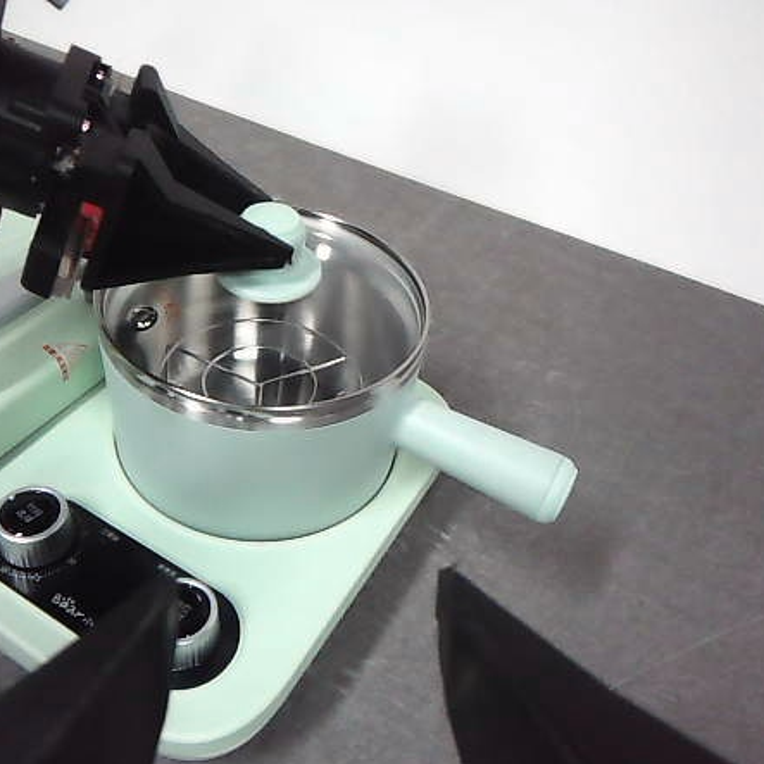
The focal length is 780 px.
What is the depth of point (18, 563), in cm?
34.7
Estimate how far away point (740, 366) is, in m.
0.59
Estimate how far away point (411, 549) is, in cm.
44.8
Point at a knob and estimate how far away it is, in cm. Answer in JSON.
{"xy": [33, 518], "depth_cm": 34.8}
